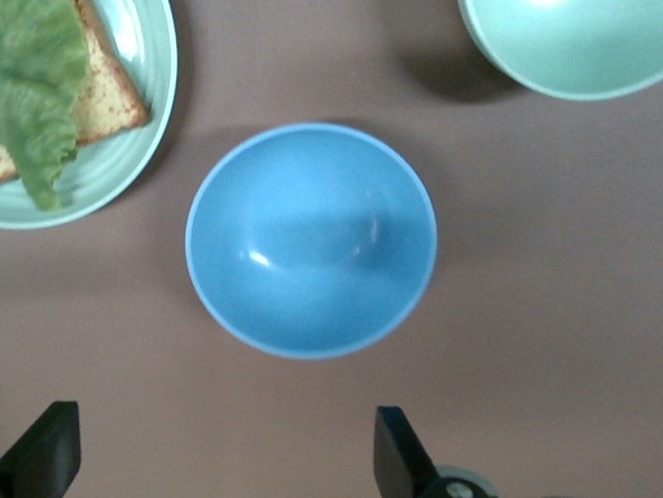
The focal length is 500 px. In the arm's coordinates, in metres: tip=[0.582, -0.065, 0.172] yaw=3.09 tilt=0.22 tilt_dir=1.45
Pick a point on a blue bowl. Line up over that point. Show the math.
Blue bowl: at (311, 225)
Where the gripper would land: (245, 265)
Gap right in the image ≈ 0.042 m
Gap up in the image ≈ 0.022 m
Image right, in the arm's axes = (cos(yaw), sin(yaw)) = (cos(3.09), sin(3.09)) = (-0.999, 0.052)
Image up, in the arm's axes = (-sin(yaw), cos(yaw)) = (-0.052, -0.999)
Move = gap right × image right + gap up × image up = 0.042 × (-0.999, 0.052) + 0.022 × (-0.052, -0.999) = (-0.043, -0.020) m
New position = tip + move = (0.582, -0.065) + (-0.043, -0.020) = (0.539, -0.085) m
Length of the move = √((-0.043)² + (-0.020)²) = 0.047 m
Lined up to begin with (within 0.02 m)? 0.047 ≥ 0.02, so no
